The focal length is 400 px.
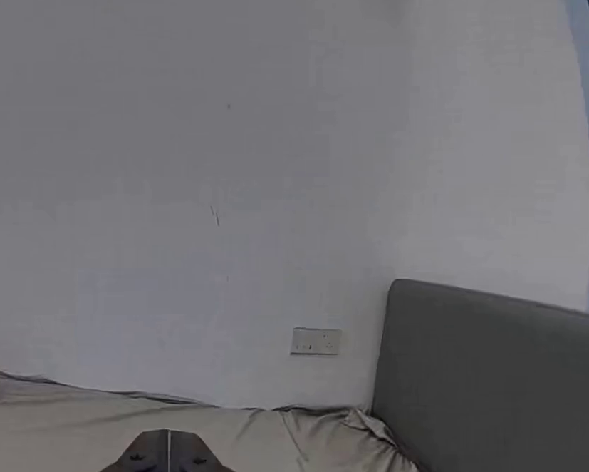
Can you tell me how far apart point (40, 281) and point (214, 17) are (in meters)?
1.153

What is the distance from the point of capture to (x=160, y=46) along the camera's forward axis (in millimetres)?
1306

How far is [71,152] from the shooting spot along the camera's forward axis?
48.37 inches

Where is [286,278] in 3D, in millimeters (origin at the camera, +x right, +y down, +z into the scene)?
(-25, 144, 1392)

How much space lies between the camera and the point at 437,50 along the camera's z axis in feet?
4.270

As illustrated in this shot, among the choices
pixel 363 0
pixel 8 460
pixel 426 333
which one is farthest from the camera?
pixel 363 0

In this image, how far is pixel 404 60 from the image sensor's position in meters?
1.511

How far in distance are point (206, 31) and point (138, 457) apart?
151.3cm

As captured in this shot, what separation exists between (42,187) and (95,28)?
63.1 centimetres

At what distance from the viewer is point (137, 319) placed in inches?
50.11

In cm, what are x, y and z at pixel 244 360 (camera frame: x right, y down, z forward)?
(-16.1, 42.9, 135.6)

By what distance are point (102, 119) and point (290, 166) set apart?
67.2 centimetres

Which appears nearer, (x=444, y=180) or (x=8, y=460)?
(x=8, y=460)

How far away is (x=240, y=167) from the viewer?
1.362m

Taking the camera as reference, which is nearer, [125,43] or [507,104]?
[507,104]

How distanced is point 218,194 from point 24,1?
1.115m

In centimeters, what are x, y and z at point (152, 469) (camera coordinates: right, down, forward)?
(-2.9, 5.3, 7.8)

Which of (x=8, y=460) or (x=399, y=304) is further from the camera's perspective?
(x=399, y=304)

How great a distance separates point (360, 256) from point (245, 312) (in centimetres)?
45.3

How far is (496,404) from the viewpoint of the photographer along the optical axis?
2.626ft

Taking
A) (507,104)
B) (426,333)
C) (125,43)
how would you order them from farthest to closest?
(125,43)
(426,333)
(507,104)

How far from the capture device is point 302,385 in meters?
1.401

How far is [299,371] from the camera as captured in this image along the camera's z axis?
139.9 centimetres
